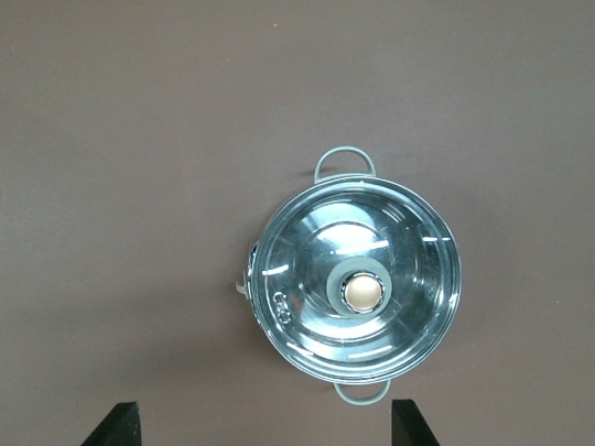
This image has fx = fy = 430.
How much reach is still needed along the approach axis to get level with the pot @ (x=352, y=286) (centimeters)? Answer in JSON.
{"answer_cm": 27.5}

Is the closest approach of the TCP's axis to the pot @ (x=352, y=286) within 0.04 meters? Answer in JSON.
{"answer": false}

